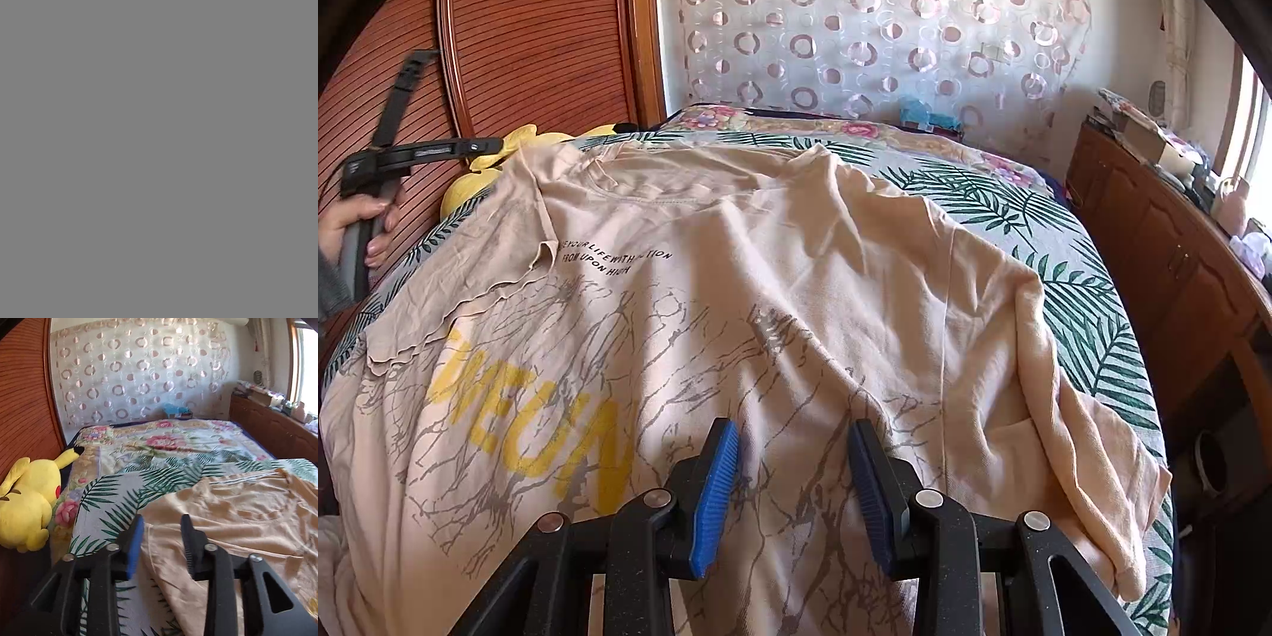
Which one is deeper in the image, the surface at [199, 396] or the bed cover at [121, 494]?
the surface at [199, 396]
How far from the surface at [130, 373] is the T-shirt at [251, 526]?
around 1858 mm
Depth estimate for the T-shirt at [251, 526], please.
around 169 mm
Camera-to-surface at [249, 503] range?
around 206 mm
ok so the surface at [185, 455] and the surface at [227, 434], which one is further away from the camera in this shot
the surface at [227, 434]
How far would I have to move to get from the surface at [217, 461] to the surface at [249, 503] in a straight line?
around 569 mm
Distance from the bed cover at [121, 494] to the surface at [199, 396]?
around 1906 mm
